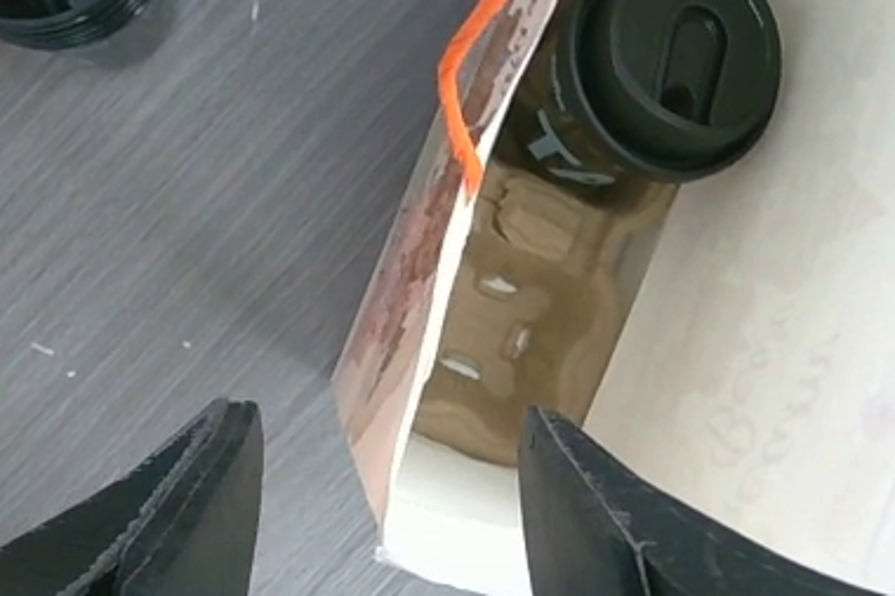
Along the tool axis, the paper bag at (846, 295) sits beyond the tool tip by 3.5 in.
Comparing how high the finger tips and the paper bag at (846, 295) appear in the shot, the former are lower.
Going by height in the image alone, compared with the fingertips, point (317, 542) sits lower.
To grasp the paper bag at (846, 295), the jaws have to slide right.
